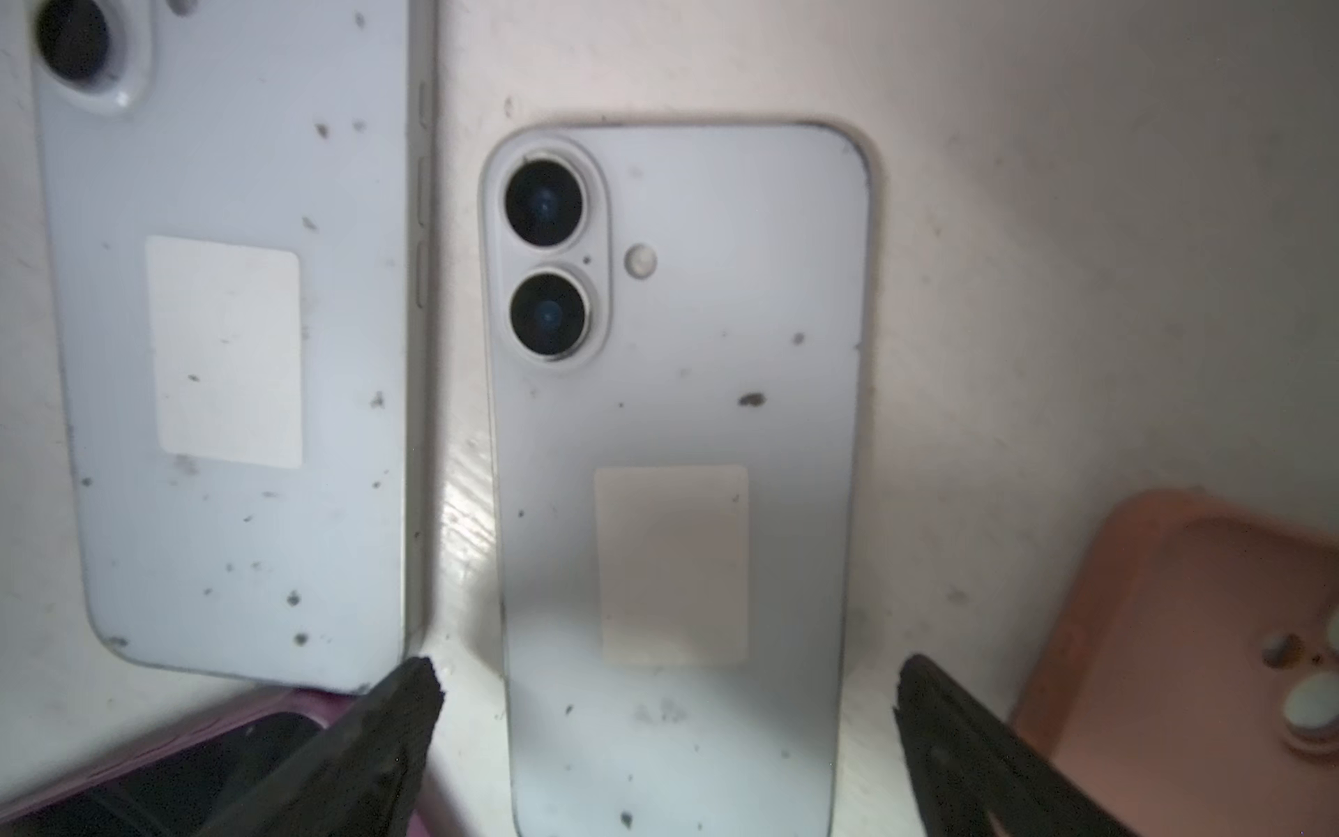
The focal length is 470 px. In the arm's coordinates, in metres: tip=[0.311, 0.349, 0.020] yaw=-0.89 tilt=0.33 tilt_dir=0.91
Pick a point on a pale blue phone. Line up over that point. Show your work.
Pale blue phone: at (673, 470)
Spot straight below the gripper: (665, 646)
Error right in the image: about 0.002 m
Error up in the image: about 0.039 m
Image right, in the arm's axes = (cos(yaw), sin(yaw)) = (cos(-0.89), sin(-0.89)) = (0.629, -0.777)
Image up, in the arm's axes = (-sin(yaw), cos(yaw)) = (0.777, 0.629)
Move = error right * image right + error up * image up = 0.002 * (0.629, -0.777) + 0.039 * (0.777, 0.629) = (0.032, 0.023) m
Goal = tip + move = (0.311, 0.349) + (0.032, 0.023) = (0.343, 0.372) m
Length of the move = sqrt(0.032^2 + 0.023^2) = 0.039 m
Lined up to begin with (within 0.02 m)? 0.039 >= 0.02, so no
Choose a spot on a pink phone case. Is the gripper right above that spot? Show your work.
Pink phone case: at (1197, 653)
Spot straight below the gripper: (665, 646)
Error right in the image: about 0.113 m
Error up in the image: about 0.003 m
Image right, in the arm's axes = (cos(yaw), sin(yaw)) = (cos(-0.89), sin(-0.89)) = (0.629, -0.777)
Image up, in the arm's axes = (-sin(yaw), cos(yaw)) = (0.777, 0.629)
Move = error right * image right + error up * image up = 0.113 * (0.629, -0.777) + 0.003 * (0.777, 0.629) = (0.073, -0.086) m
Goal = tip + move = (0.311, 0.349) + (0.073, -0.086) = (0.384, 0.263) m
Length of the move = sqrt(0.073^2 + (-0.086)^2) = 0.113 m
Lined up (within 0.02 m)? 0.113 >= 0.02, so no
